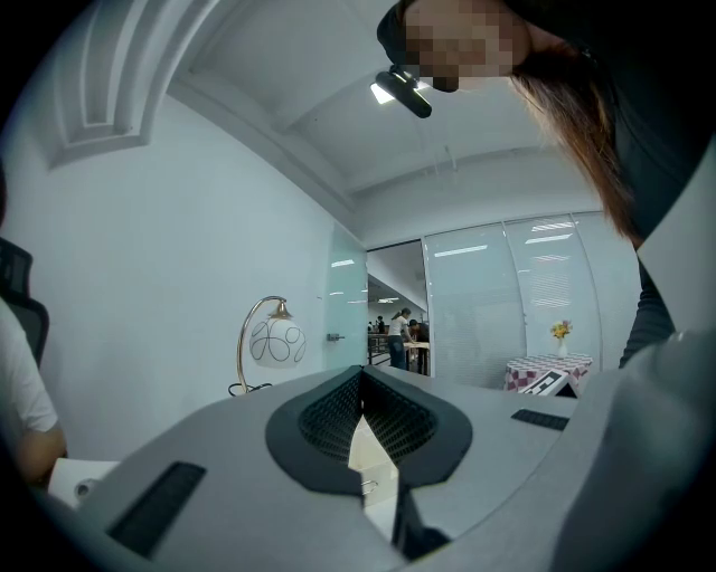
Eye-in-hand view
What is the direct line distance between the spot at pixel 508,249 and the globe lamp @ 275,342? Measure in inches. I get 93.8 inches.
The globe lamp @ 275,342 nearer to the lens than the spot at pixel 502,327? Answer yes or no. Yes.
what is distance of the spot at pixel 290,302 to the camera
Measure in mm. That's 1336 millimetres.
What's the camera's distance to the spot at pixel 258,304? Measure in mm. Roughly 321 millimetres from the viewpoint.
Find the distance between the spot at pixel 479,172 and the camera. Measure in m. I'd estimate 1.889 metres.
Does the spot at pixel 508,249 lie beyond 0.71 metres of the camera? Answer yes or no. Yes.
